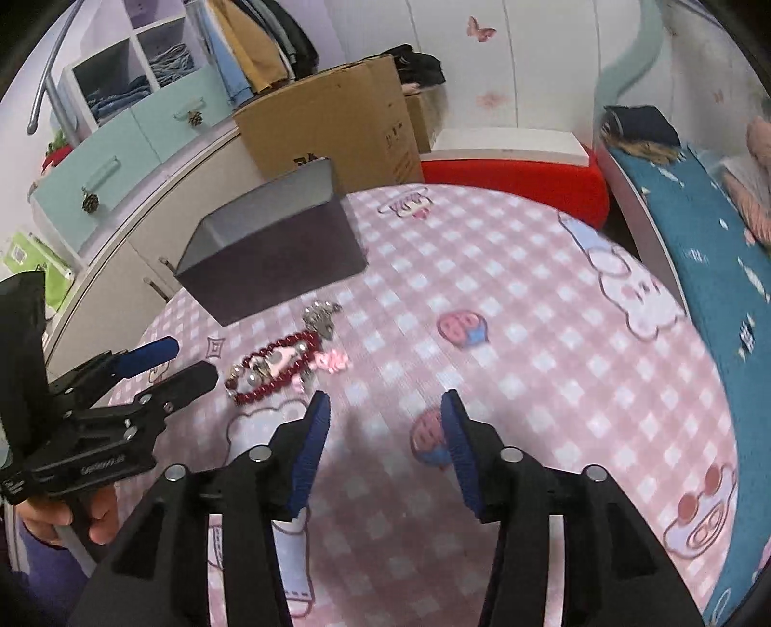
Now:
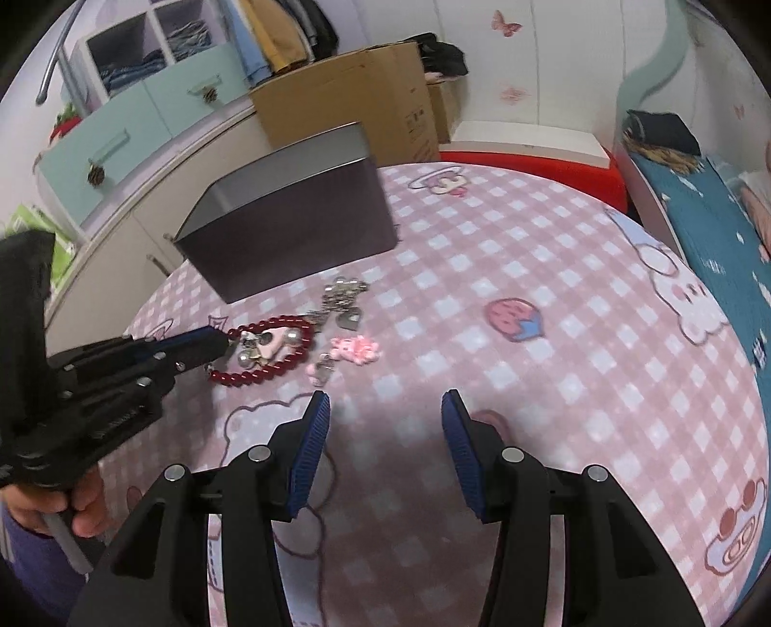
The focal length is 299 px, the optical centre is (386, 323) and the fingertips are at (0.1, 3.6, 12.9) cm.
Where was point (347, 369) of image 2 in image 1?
[323, 378]
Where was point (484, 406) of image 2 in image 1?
[435, 405]
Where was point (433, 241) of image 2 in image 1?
[396, 264]
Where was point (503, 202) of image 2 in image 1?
[461, 221]
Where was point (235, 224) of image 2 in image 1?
[227, 258]
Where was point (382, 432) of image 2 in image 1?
[353, 431]
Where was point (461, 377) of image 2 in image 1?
[416, 381]
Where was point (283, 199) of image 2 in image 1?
[266, 237]
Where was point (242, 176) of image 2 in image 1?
[230, 212]
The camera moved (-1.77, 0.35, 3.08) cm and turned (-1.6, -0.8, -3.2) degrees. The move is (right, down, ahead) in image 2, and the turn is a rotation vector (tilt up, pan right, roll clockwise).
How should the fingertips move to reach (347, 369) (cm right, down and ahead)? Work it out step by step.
Match in image 1: (323, 378)
Lens distortion: too large to triangulate
Depth ≈ 15.1 cm
Right of the camera = (x − centre x) × depth / focal length = (347 − 386) × 15.1 / 299 = -2.0 cm
Down from the camera = (y − centre y) × depth / focal length = (369 − 323) × 15.1 / 299 = 2.3 cm
Offset = (right, down, depth) − fingertips = (-2.0, 2.3, 15.1) − (0.1, 3.6, 12.9) = (-2.1, -1.3, 2.2) cm
Between the fingers? no
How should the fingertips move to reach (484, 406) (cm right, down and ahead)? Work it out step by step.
Match in image 1: (435, 405)
Lens distortion: too large to triangulate
Depth ≈ 12.3 cm
Right of the camera ≈ 4.3 cm
Down from the camera ≈ 3.7 cm
Offset = (right, down, depth) − fingertips = (4.3, 3.7, 12.3) − (0.1, 3.6, 12.9) = (4.2, 0.1, -0.6) cm
Between the fingers? maybe
